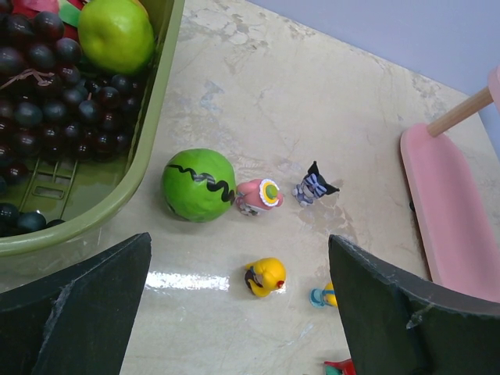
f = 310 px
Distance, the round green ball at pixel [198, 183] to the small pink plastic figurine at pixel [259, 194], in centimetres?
7.9 centimeters

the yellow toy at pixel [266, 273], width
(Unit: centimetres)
3.3 centimeters

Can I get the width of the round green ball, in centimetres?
7.5 centimeters

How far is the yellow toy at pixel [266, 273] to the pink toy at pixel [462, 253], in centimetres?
38.7 centimeters

